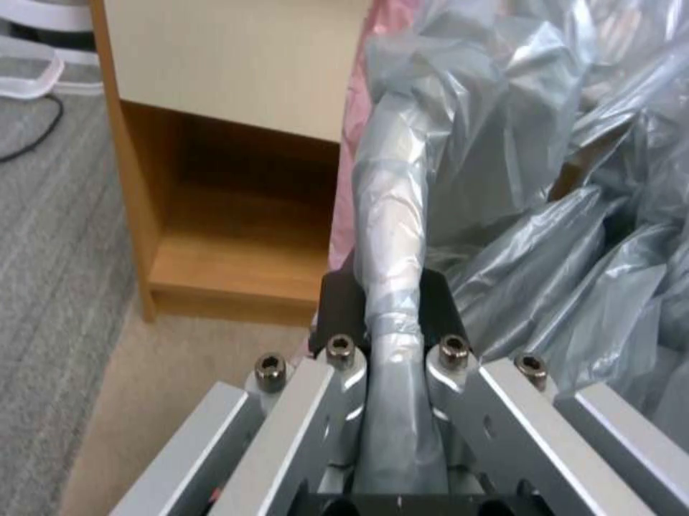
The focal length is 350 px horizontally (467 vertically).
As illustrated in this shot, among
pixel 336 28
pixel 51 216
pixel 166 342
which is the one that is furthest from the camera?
pixel 51 216

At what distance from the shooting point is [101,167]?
68.5 cm

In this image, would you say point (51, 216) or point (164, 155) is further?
point (51, 216)

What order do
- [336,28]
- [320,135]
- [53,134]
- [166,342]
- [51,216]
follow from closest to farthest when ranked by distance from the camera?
[336,28]
[320,135]
[166,342]
[51,216]
[53,134]

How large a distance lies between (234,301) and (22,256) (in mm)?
334

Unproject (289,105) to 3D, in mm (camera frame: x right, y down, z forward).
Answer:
(-58, -120, 369)

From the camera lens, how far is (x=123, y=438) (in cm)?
43.2

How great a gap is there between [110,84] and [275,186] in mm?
350

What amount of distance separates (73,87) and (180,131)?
1.392ft

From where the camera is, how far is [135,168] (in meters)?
0.40

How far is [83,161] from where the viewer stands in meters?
0.68

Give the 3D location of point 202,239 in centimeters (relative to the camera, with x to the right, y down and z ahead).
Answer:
(-22.5, -2.2, 55.3)

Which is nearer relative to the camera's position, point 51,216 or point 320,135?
point 320,135

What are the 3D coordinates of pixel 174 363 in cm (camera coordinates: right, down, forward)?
(-24.3, 11.4, 49.9)

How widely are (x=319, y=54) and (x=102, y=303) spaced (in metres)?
0.44

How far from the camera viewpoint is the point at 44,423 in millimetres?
421

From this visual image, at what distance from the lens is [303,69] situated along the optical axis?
0.35 meters

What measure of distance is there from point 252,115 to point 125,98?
0.12m

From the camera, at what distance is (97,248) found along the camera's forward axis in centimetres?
57.9

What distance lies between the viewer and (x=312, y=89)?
36.2cm

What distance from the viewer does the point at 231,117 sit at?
36.9 cm

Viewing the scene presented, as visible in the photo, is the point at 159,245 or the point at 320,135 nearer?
the point at 320,135

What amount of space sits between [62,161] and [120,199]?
0.454 feet
